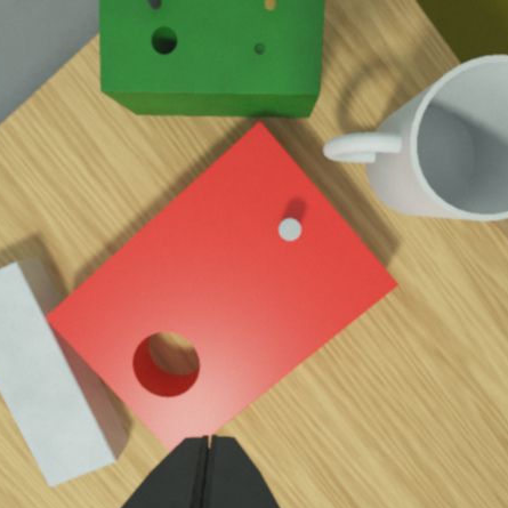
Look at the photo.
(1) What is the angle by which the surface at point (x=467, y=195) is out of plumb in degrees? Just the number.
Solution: 0
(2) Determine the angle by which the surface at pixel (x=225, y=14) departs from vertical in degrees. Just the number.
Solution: 90
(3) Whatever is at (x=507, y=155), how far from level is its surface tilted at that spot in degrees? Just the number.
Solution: 90
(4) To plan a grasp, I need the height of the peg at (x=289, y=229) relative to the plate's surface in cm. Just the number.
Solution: 2
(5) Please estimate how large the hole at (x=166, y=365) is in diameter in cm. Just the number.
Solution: 5
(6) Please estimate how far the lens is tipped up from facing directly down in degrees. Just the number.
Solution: 7
